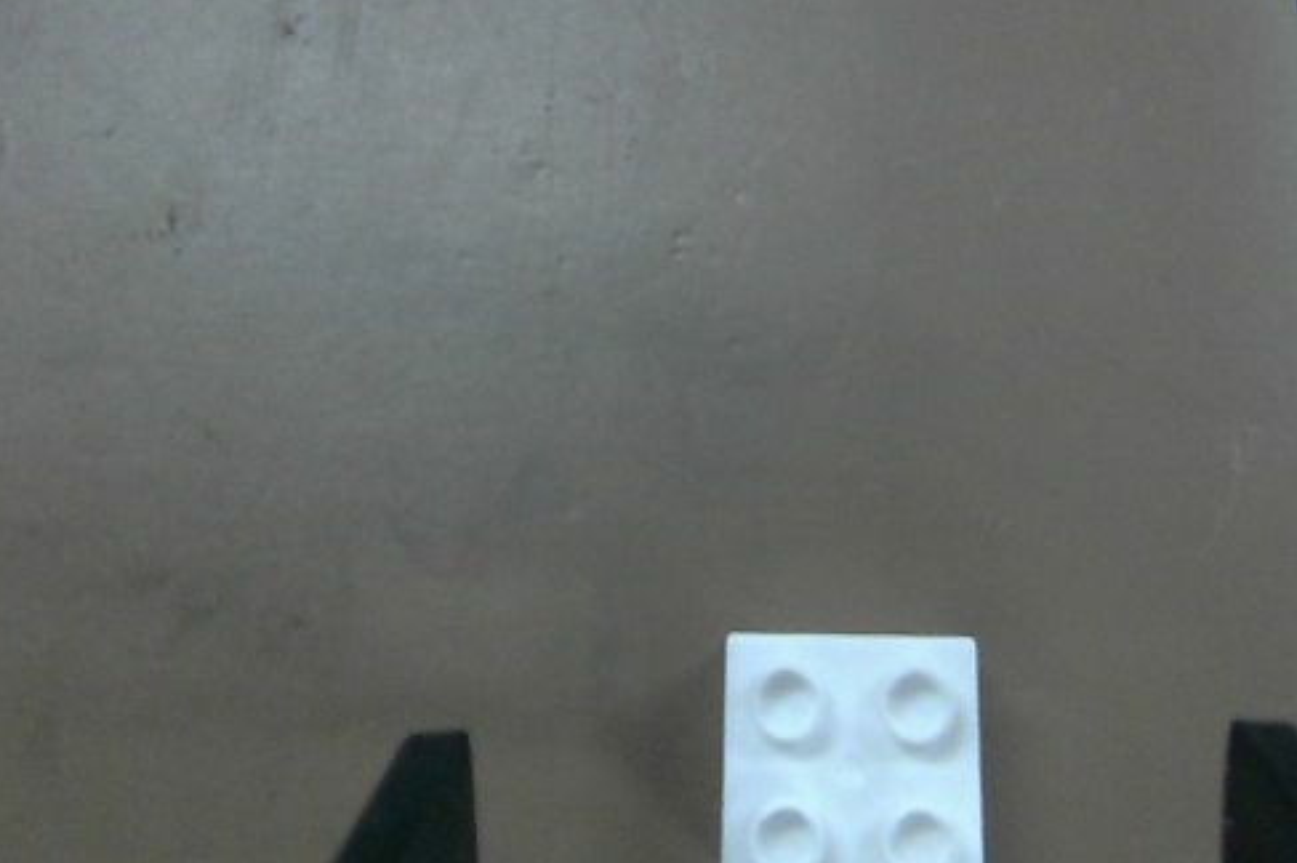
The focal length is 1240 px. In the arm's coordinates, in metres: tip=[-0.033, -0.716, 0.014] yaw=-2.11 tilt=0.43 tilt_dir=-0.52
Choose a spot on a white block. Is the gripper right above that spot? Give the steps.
White block: pixel (848, 731)
Going straight down, the gripper lands at: (842, 757)
Offset right in the image ≈ 0.002 m
Offset up in the image ≈ 0.003 m
Image right, in the arm's axes = (cos(yaw), sin(yaw)) = (cos(-2.11), sin(-2.11)) = (-0.513, -0.858)
Image up, in the arm's axes = (-sin(yaw), cos(yaw)) = (0.858, -0.513)
Move = offset right × image right + offset up × image up = 0.002 × (-0.513, -0.858) + 0.003 × (0.858, -0.513) = (0.002, -0.003) m
New position = tip + move = (-0.033, -0.716) + (0.002, -0.003) = (-0.031, -0.719) m
Distance to move = √(0.002² + (-0.003)²) = 0.004 m
Lined up (within 0.02 m)? 0.004 < 0.02, so yes
